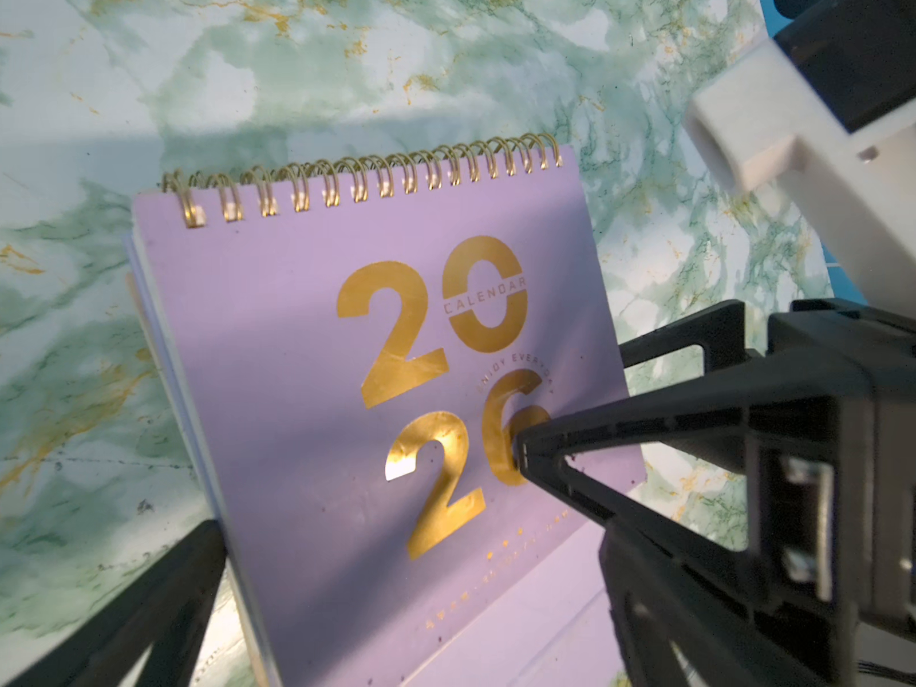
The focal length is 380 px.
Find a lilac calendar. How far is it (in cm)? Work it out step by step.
Location: (377, 327)
Edge pixels: (344, 165), (449, 642)
Apparent size = sqrt((449 - 344)^2 + (642 - 165)^2) = 488 px
True size: about 13.5 cm
Distance = focal length * true size / apparent size = 380 * 13.5 / 488 = 10.5 cm
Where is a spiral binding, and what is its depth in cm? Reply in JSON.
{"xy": [461, 153], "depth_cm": 13.0}
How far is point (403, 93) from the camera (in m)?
0.20
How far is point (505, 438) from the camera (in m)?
0.13
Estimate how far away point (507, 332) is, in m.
0.13
